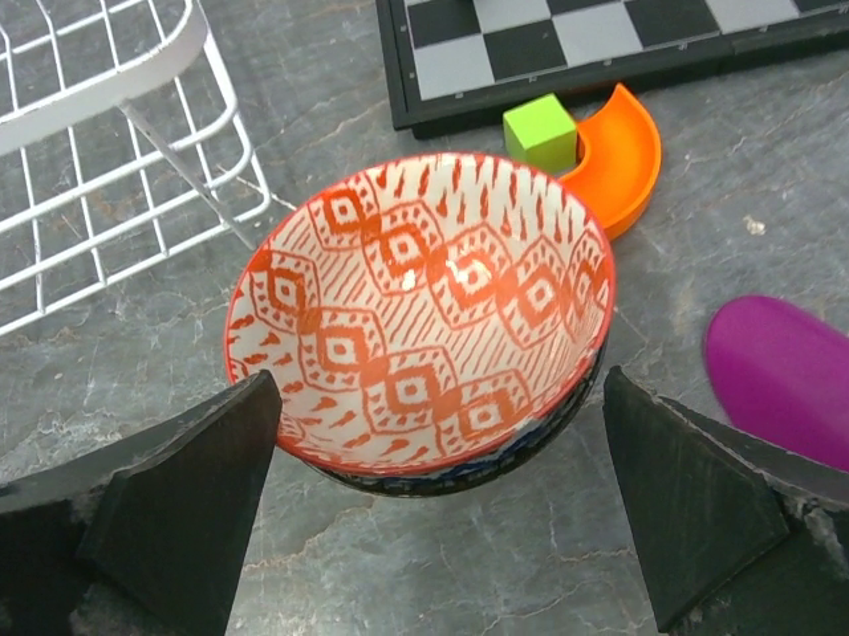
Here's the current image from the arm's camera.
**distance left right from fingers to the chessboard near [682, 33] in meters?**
right: 0.112

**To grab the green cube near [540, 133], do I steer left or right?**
right

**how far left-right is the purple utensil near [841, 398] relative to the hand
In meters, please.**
right: 0.129

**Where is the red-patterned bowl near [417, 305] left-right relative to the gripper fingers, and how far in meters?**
left: 0.009

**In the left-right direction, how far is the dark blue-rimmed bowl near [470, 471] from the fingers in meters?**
right: 0.008

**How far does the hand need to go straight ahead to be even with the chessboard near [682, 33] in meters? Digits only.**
0.190

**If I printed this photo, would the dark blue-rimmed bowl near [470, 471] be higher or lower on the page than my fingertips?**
lower

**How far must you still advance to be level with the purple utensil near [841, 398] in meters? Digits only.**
0.014

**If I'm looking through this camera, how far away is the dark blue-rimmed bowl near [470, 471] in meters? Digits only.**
0.142

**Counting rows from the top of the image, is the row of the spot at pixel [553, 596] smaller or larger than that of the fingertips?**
larger

